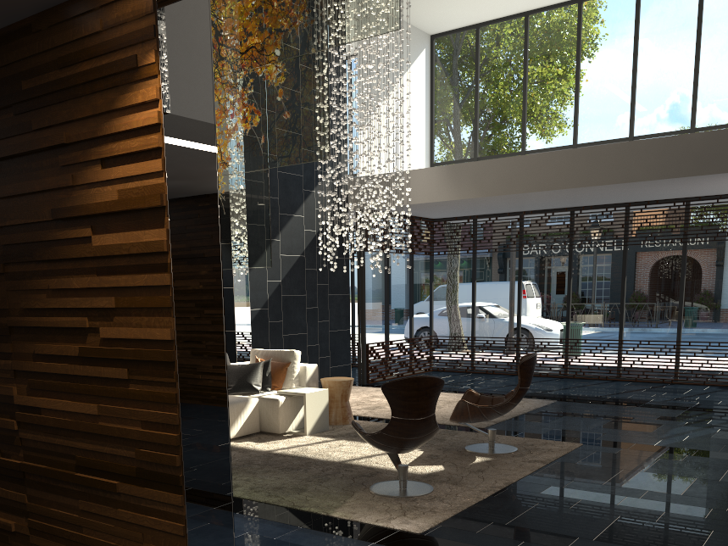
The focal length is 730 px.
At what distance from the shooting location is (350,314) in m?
11.8

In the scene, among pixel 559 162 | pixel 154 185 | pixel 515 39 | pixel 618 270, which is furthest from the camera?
pixel 515 39

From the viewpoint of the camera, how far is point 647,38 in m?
12.1

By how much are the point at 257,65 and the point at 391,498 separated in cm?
298

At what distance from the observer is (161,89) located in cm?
321

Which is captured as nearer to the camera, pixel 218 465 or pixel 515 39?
pixel 218 465

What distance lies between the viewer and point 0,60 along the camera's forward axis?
3.82 m

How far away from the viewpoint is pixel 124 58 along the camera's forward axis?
3281mm

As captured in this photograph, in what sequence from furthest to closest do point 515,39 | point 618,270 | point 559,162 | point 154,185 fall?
point 515,39, point 618,270, point 559,162, point 154,185

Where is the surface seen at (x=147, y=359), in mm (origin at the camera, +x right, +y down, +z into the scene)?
(-967, 379, 3235)

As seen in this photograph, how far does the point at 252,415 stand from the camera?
24.9 ft

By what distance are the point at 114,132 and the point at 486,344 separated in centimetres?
1069

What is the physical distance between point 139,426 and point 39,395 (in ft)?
2.69

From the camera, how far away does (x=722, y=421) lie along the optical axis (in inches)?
322

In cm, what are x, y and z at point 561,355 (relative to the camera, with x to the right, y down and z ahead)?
(334, 140, 1248)

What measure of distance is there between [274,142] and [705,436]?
18.0 feet

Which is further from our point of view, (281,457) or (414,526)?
(281,457)

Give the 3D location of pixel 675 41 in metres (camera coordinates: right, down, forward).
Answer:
(4.55, -3.29, 11.84)

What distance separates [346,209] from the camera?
1039cm

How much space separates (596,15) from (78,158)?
10.8m

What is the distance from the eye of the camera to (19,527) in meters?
3.89

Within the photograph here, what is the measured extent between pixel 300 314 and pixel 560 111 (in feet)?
18.1

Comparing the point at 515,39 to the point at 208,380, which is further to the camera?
the point at 515,39
